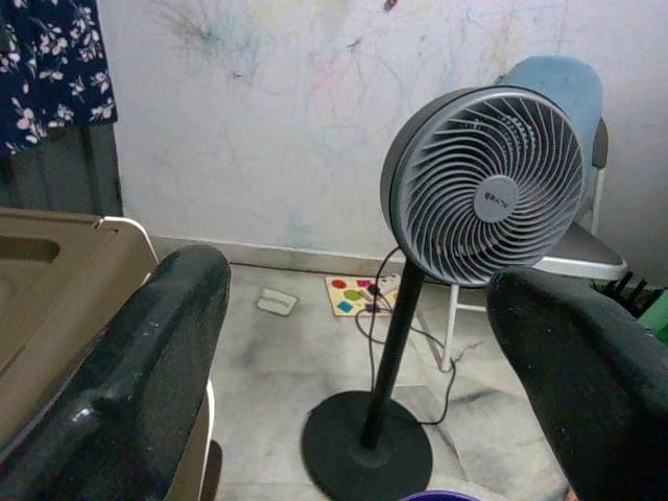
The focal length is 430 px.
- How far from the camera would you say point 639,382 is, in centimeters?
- 5.9 centimeters
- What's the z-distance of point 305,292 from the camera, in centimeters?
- 138.1 centimeters
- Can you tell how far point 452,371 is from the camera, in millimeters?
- 1182 millimeters
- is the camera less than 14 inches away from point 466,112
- no
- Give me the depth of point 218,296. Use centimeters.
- 9.2 centimeters
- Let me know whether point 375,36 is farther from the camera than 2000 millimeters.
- no
